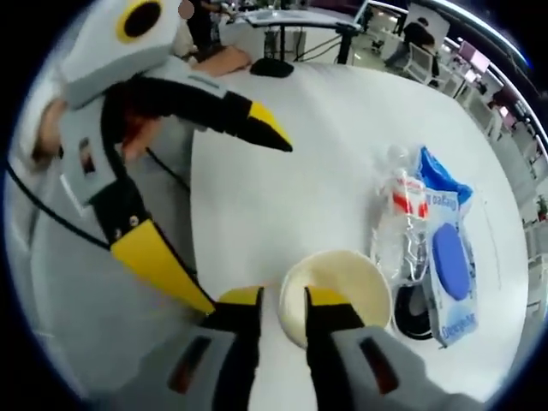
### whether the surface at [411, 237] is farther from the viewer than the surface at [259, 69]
No

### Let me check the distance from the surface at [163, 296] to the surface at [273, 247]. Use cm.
About 13.9 centimetres

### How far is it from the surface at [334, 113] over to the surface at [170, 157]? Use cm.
About 28.0 centimetres

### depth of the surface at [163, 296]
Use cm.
About 15.0 centimetres

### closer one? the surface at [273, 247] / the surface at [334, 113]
The surface at [273, 247]

